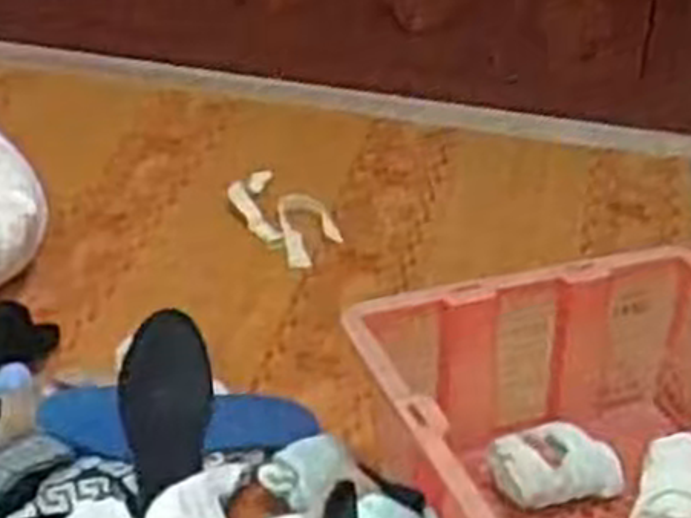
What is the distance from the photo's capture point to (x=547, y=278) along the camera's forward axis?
1038 millimetres

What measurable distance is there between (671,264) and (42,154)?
2.680ft

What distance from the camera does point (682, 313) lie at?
1134mm

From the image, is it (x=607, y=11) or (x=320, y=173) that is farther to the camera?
(x=607, y=11)

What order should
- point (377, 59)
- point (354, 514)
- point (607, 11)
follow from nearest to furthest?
point (354, 514) → point (607, 11) → point (377, 59)

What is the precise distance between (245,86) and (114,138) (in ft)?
0.67

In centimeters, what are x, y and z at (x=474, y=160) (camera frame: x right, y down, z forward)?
(16.3, -12.4, 155.1)

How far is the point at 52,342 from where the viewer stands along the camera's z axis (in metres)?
1.16

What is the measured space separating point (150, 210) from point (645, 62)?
1188mm

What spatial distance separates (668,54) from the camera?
2.19 m

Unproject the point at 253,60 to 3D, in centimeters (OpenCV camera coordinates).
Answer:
(-18.8, -41.0, 261.4)

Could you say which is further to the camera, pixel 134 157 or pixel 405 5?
pixel 405 5

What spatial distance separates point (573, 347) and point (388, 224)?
1.320 feet

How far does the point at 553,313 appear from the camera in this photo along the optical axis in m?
1.06

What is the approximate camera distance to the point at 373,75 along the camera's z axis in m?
2.58

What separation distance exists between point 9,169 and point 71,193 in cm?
9.6

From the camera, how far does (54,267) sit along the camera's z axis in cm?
133.1

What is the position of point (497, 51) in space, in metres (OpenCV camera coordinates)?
(0.299, -0.406, 2.422)

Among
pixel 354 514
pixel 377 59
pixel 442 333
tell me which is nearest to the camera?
pixel 354 514

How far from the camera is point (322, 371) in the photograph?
1.18 meters

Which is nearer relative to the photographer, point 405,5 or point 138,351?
point 138,351

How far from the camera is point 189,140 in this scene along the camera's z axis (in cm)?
157.5

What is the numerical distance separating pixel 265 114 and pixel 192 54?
1.08 meters
